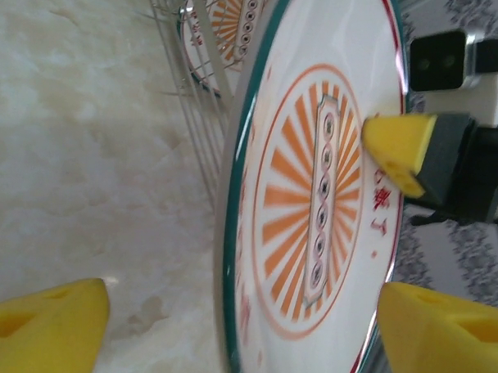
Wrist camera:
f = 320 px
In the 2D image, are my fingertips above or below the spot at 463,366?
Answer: Above.
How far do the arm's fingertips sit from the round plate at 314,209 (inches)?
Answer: About 2.7 in.
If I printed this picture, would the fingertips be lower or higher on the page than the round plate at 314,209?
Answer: Lower.
